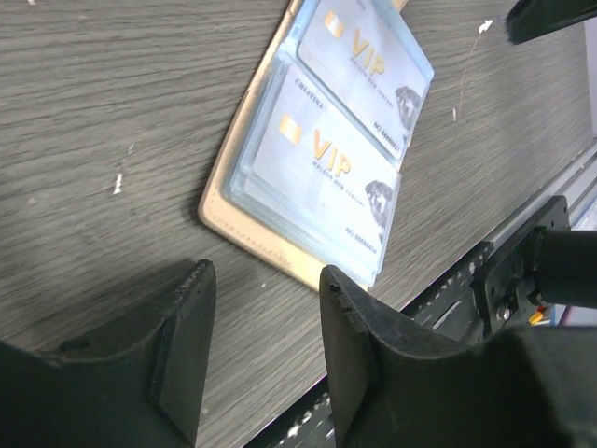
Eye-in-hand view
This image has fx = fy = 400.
(1) Does the camera see the surface at column 507, row 414 from a shorter distance than the surface at column 481, row 58? Write 1 for yes and 0 for no.
Solution: 1
(2) Tell me if the surface at column 113, row 417 is nearer to the camera than 8 centimeters. Write 1 for yes and 0 for no.
Solution: 1
(3) Say the depth of the surface at column 391, row 192. [cm] Round it.
Solution: Approximately 21 centimeters
